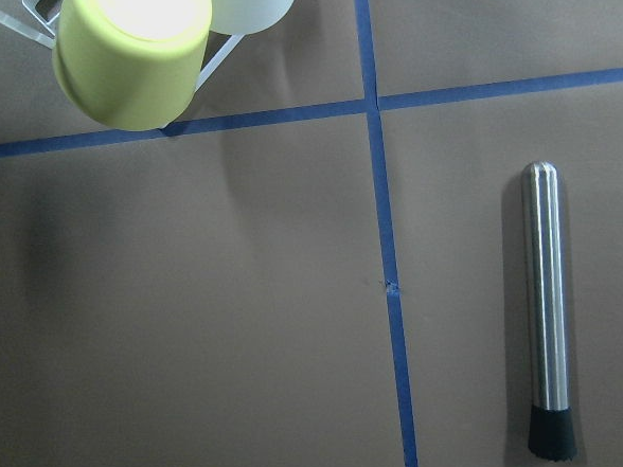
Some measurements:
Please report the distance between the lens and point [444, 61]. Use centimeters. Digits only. 34.8
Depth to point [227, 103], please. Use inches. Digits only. 14.0
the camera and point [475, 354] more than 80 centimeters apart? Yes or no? No
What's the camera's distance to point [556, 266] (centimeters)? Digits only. 33.9
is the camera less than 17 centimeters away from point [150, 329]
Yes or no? No
